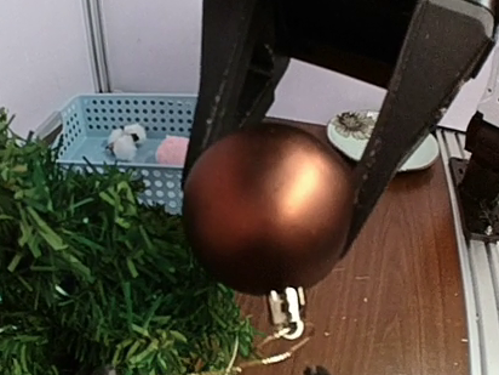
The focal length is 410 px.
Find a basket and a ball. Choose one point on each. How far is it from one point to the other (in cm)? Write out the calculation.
Basket: pixel (92, 114), depth ≈ 68.2 cm
Ball: pixel (267, 193), depth ≈ 9.3 cm
Gap across the image ≈ 23.9 cm
Depth gap = 68.2 - 9.3 = 58.9 cm
Straight-line distance = √(gap across the image² + depth gap²) = √(23.9² + 58.9²) = 63.6 cm
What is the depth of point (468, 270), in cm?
41.9
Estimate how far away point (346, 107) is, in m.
0.746
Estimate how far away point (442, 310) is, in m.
0.378
